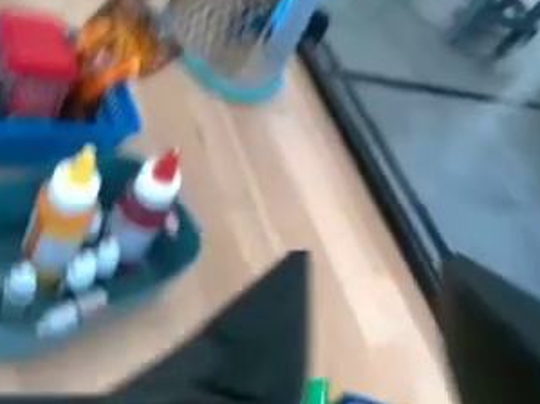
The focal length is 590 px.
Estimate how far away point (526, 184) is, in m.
2.86
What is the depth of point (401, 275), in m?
0.61
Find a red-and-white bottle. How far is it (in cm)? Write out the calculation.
Location: (141, 210)
Endpoints: (126, 190), (168, 219)
Size in the image = sqrt((168 - 126)^2 + (219 - 190)^2) = 51 px
Real size ≈ 3.3 cm
Depth = focal length * real size / size in the image = 590 * 3.3 / 51 = 38.2 cm
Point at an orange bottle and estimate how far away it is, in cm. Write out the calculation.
Location: (65, 215)
Endpoints: (38, 196), (90, 232)
Size in the image = sqrt((90 - 38)^2 + (232 - 196)^2) = 63 px
Real size ≈ 3.7 cm
Depth = focal length * real size / size in the image = 590 * 3.7 / 63 = 34.7 cm
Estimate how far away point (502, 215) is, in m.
2.54
